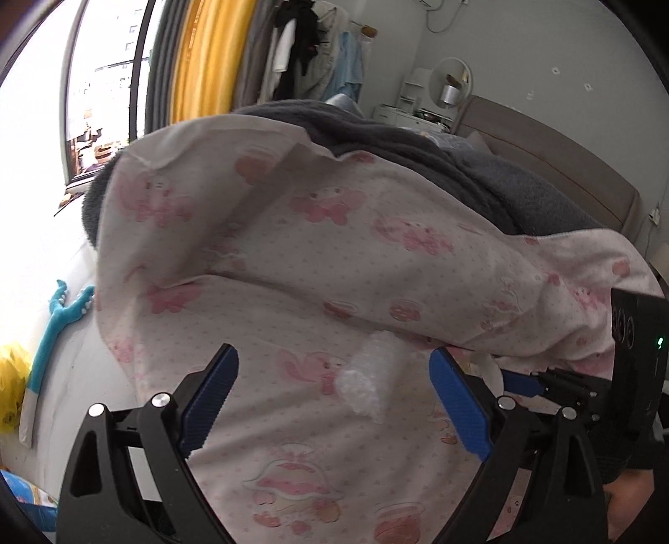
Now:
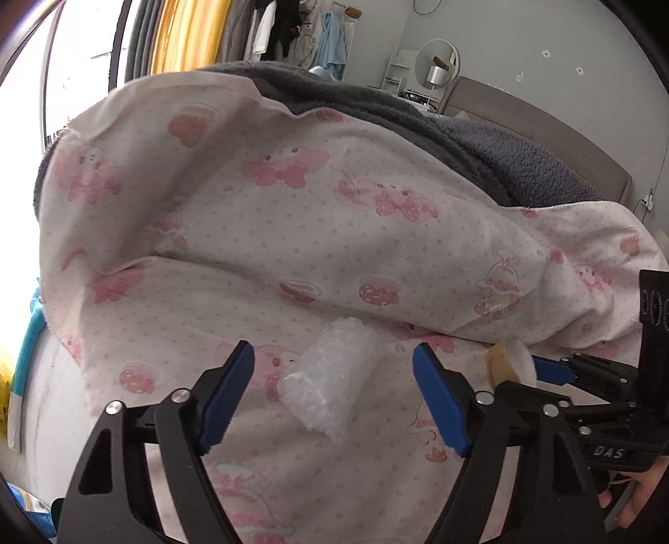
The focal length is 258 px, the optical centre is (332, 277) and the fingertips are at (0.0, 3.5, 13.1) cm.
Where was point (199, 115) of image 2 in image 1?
[261, 158]
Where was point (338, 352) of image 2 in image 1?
[379, 356]
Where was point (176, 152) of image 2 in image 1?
[240, 188]
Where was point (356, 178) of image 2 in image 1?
[388, 217]
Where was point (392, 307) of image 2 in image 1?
[415, 323]
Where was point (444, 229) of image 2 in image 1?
[458, 260]
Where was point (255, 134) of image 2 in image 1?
[301, 173]
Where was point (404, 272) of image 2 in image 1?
[425, 295]
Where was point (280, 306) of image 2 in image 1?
[325, 321]
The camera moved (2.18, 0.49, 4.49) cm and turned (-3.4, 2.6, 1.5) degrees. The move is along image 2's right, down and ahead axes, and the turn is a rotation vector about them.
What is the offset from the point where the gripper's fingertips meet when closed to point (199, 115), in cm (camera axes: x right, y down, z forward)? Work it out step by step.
Same point in image 1: (261, 158)
Lens distortion: too large to triangulate
Estimated depth ≈ 13.2 cm
Right of the camera ≈ -9.0 cm
Down from the camera ≈ -11.0 cm
Offset = (right, down, depth) - fingertips = (-9.0, -11.0, 13.2) - (0.0, 3.5, 13.1) = (-9.0, -14.5, 0.1) cm
Between the fingers? no
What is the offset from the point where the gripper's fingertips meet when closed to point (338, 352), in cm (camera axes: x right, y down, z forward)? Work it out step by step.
Same point in image 1: (379, 356)
Lens distortion: too large to triangulate
Estimated depth ≈ 12.2 cm
Right of the camera ≈ 0.3 cm
Down from the camera ≈ 3.7 cm
Offset = (right, down, depth) - fingertips = (0.3, 3.7, 12.2) - (0.0, 3.5, 13.1) = (0.3, 0.2, -0.9) cm
Between the fingers? yes
